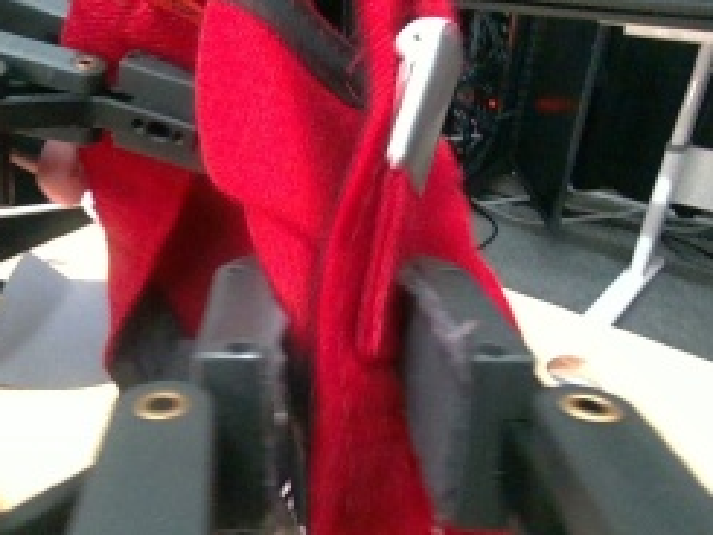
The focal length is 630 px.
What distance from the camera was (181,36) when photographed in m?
0.144

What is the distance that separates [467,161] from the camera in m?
2.113

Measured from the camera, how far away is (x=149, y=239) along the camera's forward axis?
0.160 meters

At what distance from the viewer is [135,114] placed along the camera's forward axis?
0.141 m

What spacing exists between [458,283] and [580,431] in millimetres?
32

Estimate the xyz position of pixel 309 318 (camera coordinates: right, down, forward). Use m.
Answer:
(-0.007, 0.007, 0.091)

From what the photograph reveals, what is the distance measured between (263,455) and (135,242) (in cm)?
10.1

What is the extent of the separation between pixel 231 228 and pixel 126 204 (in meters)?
0.030

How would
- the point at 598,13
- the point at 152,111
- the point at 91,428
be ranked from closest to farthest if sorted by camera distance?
the point at 152,111, the point at 91,428, the point at 598,13

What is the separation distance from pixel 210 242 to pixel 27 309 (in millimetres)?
421

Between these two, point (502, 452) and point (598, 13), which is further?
point (598, 13)

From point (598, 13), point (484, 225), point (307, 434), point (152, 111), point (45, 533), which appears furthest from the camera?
point (484, 225)

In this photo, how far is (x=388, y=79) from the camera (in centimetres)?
10.6

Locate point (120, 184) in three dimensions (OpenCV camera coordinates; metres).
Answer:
(-0.062, -0.022, 0.160)

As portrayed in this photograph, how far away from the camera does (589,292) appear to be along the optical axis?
5.916 ft

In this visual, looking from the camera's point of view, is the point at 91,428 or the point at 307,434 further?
the point at 91,428

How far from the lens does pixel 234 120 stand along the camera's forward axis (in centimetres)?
11.5

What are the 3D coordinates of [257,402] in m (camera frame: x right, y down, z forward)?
(-0.012, 0.016, 0.075)

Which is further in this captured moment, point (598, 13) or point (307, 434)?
point (598, 13)

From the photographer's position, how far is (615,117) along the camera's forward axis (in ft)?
7.017

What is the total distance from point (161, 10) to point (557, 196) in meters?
1.807

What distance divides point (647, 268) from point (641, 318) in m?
0.213

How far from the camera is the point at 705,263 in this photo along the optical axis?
6.436 ft
